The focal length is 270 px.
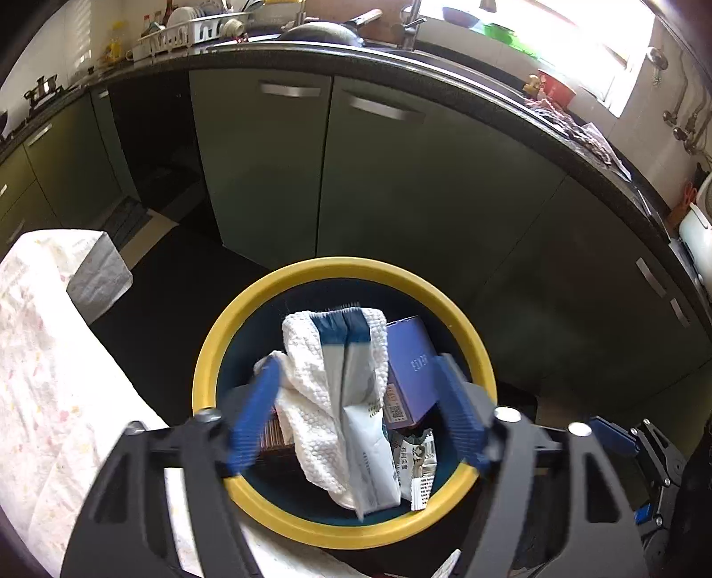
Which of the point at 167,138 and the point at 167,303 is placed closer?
the point at 167,138

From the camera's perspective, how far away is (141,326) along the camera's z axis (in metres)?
0.788

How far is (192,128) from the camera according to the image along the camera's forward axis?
54.4cm

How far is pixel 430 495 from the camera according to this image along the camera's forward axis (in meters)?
0.161

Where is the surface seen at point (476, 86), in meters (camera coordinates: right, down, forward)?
(0.201, -0.338, 0.318)

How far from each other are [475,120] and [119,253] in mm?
1430

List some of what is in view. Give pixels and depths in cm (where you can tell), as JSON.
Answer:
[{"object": "dark counter", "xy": [401, 62], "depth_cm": 31.9}, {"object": "white paper towel", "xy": [307, 400], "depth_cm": 17.3}, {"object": "white floral cloth", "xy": [49, 378]}, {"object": "purple box", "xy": [412, 365], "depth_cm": 20.6}, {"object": "white-and-blue packet", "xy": [356, 383], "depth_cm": 16.9}]

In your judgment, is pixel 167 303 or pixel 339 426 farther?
pixel 167 303

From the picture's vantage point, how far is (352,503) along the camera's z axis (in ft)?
0.512

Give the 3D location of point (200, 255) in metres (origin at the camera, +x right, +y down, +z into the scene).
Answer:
(-0.618, -0.152, 0.976)

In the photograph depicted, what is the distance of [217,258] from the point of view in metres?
0.977

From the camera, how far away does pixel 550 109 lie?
39.0 cm

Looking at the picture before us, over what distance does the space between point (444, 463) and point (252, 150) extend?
0.669 m

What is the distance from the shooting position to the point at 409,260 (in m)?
0.611

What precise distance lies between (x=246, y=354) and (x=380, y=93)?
1.360 feet

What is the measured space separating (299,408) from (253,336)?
0.085 metres

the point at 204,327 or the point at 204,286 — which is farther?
the point at 204,286

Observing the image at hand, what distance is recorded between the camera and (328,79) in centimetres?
35.6
